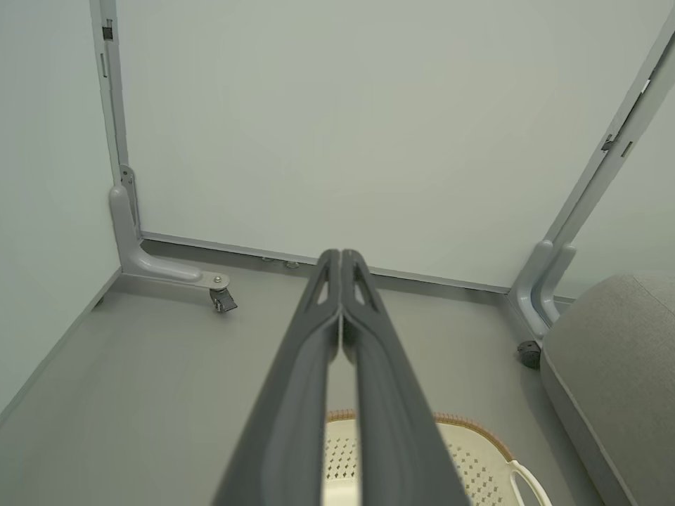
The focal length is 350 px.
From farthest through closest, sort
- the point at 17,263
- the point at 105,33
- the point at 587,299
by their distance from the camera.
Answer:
the point at 587,299 > the point at 105,33 > the point at 17,263

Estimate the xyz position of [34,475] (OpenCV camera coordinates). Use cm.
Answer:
(-42.2, 31.2, 45.3)

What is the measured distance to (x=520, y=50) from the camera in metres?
0.607

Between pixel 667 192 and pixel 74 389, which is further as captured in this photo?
pixel 667 192

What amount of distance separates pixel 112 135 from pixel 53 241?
0.676ft

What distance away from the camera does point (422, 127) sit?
2.226 ft

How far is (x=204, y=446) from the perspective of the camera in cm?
52.6

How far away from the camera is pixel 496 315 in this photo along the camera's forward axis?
94.2 cm

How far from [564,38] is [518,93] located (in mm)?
113

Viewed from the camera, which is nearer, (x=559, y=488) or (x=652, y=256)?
(x=559, y=488)

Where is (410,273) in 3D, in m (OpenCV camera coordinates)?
(0.187, 0.053, 0.882)

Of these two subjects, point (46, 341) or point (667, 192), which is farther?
point (667, 192)

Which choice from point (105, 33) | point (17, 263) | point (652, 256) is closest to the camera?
point (17, 263)

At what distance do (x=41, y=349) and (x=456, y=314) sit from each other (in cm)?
85.4

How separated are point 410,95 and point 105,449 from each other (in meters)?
0.778

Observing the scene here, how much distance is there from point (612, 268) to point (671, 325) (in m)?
0.478

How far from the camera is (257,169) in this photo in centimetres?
71.2

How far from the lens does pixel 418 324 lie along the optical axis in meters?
0.849

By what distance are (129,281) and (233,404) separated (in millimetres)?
388

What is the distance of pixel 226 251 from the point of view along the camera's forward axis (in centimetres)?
82.2

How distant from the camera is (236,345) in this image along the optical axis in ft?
2.251

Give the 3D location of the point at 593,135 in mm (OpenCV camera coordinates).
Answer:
(530, -243, 702)

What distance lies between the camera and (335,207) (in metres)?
0.770
